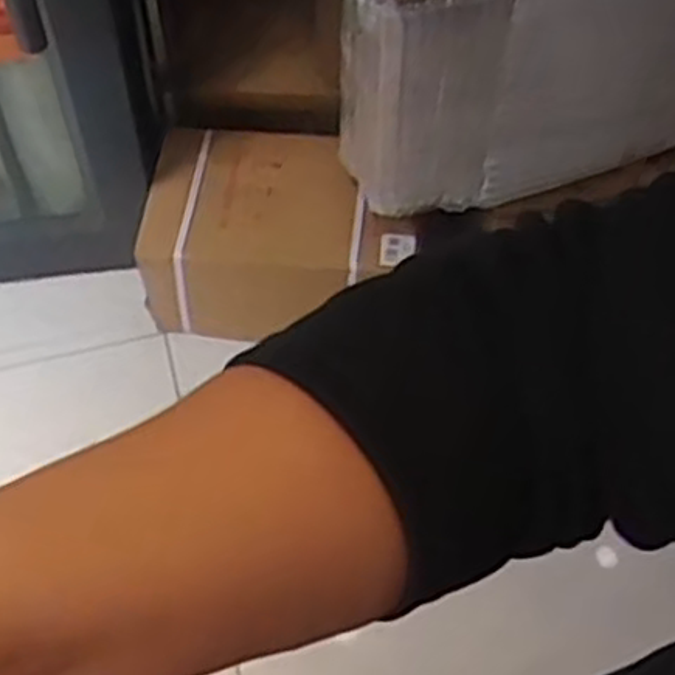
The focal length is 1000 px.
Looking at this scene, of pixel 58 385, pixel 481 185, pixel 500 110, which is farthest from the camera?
pixel 58 385

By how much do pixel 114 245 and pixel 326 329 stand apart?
55.96 inches

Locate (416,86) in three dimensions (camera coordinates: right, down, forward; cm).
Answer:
(9.8, -31.0, 122.4)

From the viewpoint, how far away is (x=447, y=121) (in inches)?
50.99

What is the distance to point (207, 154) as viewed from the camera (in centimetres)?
155.9

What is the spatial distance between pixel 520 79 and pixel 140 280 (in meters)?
0.695

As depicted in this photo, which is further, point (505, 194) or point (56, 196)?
point (56, 196)

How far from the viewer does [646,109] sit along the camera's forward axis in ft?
4.556

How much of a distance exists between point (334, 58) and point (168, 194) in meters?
0.335

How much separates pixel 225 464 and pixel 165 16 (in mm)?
1343

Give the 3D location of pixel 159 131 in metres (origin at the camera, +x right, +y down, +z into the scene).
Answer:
(-0.289, -0.334, 1.615)

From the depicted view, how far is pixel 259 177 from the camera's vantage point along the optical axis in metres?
1.571

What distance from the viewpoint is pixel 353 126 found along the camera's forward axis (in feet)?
4.850

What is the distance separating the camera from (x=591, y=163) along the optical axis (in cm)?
146.2

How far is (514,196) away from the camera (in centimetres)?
147.0

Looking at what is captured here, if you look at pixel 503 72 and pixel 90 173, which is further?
pixel 90 173

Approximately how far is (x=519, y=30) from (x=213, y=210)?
0.577 m

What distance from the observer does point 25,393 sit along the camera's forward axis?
1600 mm

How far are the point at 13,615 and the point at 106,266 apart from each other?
151.0cm

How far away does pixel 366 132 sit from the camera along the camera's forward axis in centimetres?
146.5

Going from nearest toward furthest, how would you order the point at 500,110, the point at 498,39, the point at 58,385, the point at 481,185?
the point at 498,39, the point at 500,110, the point at 481,185, the point at 58,385

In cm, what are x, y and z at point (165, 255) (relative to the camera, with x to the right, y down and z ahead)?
(-26.1, -12.5, 152.3)

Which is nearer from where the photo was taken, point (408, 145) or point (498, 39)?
point (498, 39)
